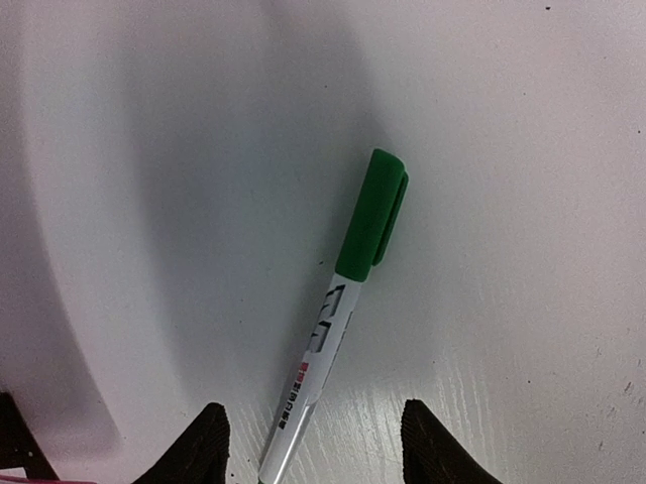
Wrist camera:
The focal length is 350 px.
[request] What's the z-distance of the point at (x=353, y=20) from the camera? (in millimeters) Number only.
[reply] 116
[request] What's the z-distance of the point at (x=73, y=339) from the camera? (in millimeters) Number only.
[reply] 134
[request] What's the z-distance of the point at (x=580, y=270) from the camera? (in millimeters) Number only.
[reply] 114
[request] What's the z-distance of the point at (x=493, y=293) from the camera? (in millimeters) Number only.
[reply] 118
[request] What's the z-distance of the point at (x=247, y=305) from the camera? (in millimeters) Number only.
[reply] 125
[request] What's the z-distance of the point at (x=273, y=290) from the camera? (in millimeters) Number only.
[reply] 124
